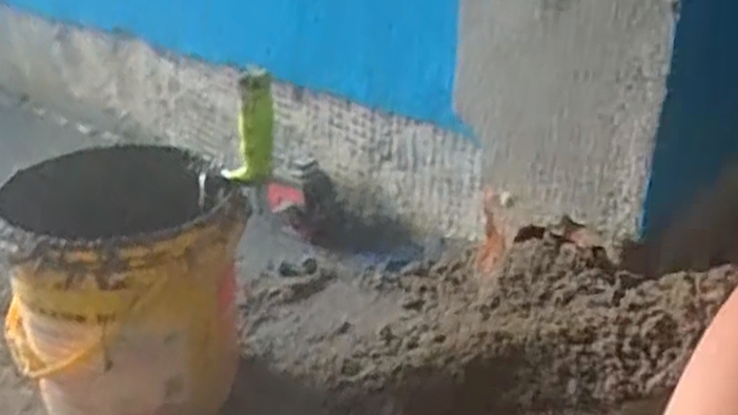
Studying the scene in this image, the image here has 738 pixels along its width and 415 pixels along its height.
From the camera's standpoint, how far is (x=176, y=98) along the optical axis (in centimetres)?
142.3

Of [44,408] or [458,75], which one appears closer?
[44,408]

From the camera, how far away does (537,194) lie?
919 mm

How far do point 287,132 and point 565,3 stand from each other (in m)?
0.597

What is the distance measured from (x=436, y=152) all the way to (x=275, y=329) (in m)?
0.314

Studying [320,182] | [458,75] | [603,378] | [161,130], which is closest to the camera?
[603,378]

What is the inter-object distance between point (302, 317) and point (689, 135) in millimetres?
521

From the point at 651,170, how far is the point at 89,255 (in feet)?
1.807

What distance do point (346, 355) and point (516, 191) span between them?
0.294 meters

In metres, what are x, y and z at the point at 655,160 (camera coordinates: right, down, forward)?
(0.292, -0.048, 0.847)

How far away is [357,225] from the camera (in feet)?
3.889

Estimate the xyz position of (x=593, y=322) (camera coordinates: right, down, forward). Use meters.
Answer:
(0.214, 0.109, 0.791)

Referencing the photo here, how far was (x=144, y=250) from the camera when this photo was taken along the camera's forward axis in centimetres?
76.4

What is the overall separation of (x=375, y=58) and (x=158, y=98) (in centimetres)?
40.0

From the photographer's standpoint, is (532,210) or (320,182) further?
(320,182)

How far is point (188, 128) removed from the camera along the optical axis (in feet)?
4.741

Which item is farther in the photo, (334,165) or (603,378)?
(334,165)

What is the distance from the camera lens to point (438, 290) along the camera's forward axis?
109.9cm

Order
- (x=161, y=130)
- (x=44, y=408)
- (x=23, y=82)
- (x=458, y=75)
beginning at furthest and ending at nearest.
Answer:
(x=23, y=82) > (x=161, y=130) > (x=458, y=75) > (x=44, y=408)

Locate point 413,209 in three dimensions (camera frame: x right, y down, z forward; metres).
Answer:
(0.061, 0.003, 1.147)

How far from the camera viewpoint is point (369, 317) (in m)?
1.080

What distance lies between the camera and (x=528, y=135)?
0.894 m

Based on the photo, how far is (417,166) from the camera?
1149 millimetres
